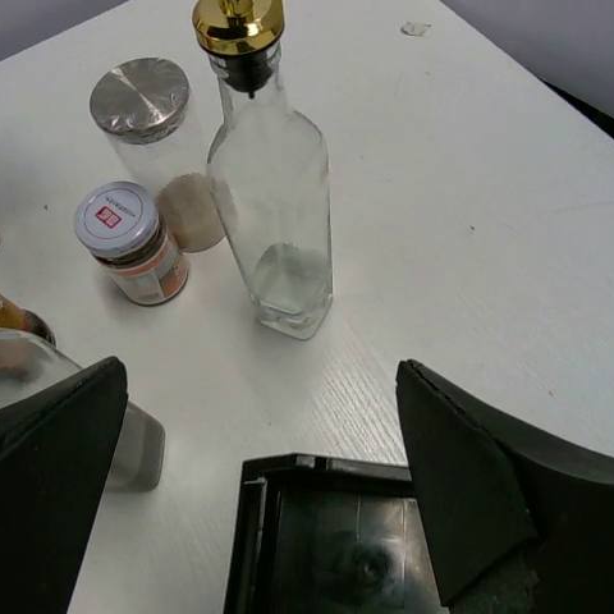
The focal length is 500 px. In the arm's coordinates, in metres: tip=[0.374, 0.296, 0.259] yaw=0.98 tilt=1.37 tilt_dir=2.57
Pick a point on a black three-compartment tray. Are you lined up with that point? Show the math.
Black three-compartment tray: pixel (328, 543)
Spot straight below the gripper: (297, 472)
Error right in the picture ≈ 0.017 m
Error up in the picture ≈ -0.036 m
Picture right, in the arm's axes = (cos(yaw), sin(yaw)) = (cos(0.98), sin(0.98)) = (0.557, 0.830)
Picture up, in the arm's axes = (-sin(yaw), cos(yaw)) = (-0.830, 0.557)
Move = error right · picture right + error up · picture up = 0.017 · (0.557, 0.830) + (-0.036) · (-0.830, 0.557) = (0.039, -0.006) m
New position = tip + move = (0.374, 0.296) + (0.039, -0.006) = (0.413, 0.290) m
Distance to move = √(0.039² + (-0.006)²) = 0.039 m
Lined up (within 0.02 m)? 0.039 ≥ 0.02, so no
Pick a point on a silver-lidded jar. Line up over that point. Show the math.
Silver-lidded jar: pixel (141, 105)
Spot straight below the gripper: (297, 472)
Error right in the picture ≈ -0.094 m
Error up in the picture ≈ 0.219 m
Picture right, in the arm's axes = (cos(yaw), sin(yaw)) = (cos(0.98), sin(0.98)) = (0.557, 0.830)
Picture up, in the arm's axes = (-sin(yaw), cos(yaw)) = (-0.830, 0.557)
Move = error right · picture right + error up · picture up = -0.094 · (0.557, 0.830) + 0.219 · (-0.830, 0.557) = (-0.234, 0.044) m
New position = tip + move = (0.374, 0.296) + (-0.234, 0.044) = (0.140, 0.340) m
Distance to move = √((-0.234)² + 0.044²) = 0.238 m
Lined up to begin with (within 0.02 m)? 0.238 ≥ 0.02, so no
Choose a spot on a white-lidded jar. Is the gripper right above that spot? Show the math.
White-lidded jar: pixel (118, 220)
Spot straight below the gripper: (297, 472)
Error right in the picture ≈ -0.125 m
Error up in the picture ≈ 0.172 m
Picture right, in the arm's axes = (cos(yaw), sin(yaw)) = (cos(0.98), sin(0.98)) = (0.557, 0.830)
Picture up, in the arm's axes = (-sin(yaw), cos(yaw)) = (-0.830, 0.557)
Move = error right · picture right + error up · picture up = -0.125 · (0.557, 0.830) + 0.172 · (-0.830, 0.557) = (-0.212, -0.008) m
New position = tip + move = (0.374, 0.296) + (-0.212, -0.008) = (0.162, 0.288) m
Distance to move = √((-0.212)² + (-0.008)²) = 0.212 m
Lined up (within 0.02 m)? 0.212 ≥ 0.02, so no
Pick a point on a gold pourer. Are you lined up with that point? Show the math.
Gold pourer: pixel (232, 28)
Spot straight below the gripper: (297, 472)
Error right in the picture ≈ -0.009 m
Error up in the picture ≈ 0.123 m
Picture right, in the arm's axes = (cos(yaw), sin(yaw)) = (cos(0.98), sin(0.98)) = (0.557, 0.830)
Picture up, in the arm's axes = (-sin(yaw), cos(yaw)) = (-0.830, 0.557)
Move = error right · picture right + error up · picture up = -0.009 · (0.557, 0.830) + 0.123 · (-0.830, 0.557) = (-0.107, 0.061) m
New position = tip + move = (0.374, 0.296) + (-0.107, 0.061) = (0.267, 0.357) m
Distance to move = √((-0.107)² + 0.061²) = 0.123 m
Lined up (within 0.02 m)? 0.123 ≥ 0.02, so no
